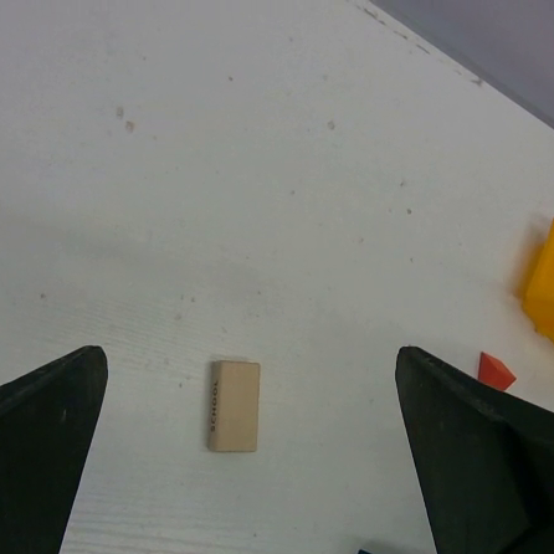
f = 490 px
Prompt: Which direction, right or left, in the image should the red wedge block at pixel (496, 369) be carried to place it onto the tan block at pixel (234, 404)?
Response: Left

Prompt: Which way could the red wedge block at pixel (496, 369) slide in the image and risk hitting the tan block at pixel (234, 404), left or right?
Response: Left

